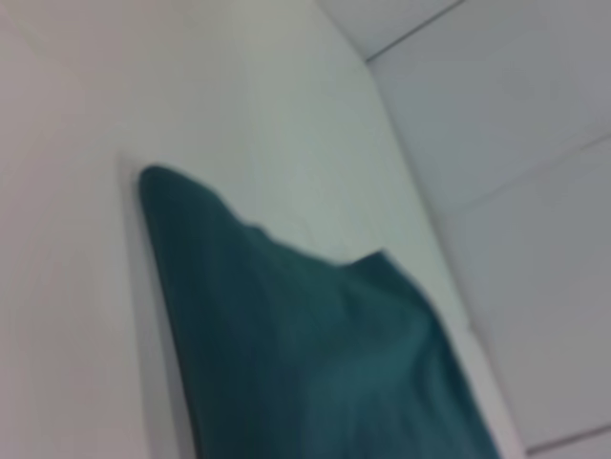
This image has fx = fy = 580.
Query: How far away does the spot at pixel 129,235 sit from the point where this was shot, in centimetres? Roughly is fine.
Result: The depth is 30cm.
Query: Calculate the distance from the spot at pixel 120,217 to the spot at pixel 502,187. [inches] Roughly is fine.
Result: That's roughly 29in.
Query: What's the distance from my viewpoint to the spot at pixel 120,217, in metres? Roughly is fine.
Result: It's roughly 0.31m from the lens.
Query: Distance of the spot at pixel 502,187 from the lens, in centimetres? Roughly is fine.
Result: 91cm, roughly.
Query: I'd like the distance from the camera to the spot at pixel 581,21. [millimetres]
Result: I'd estimate 914mm.
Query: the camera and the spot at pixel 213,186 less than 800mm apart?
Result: Yes
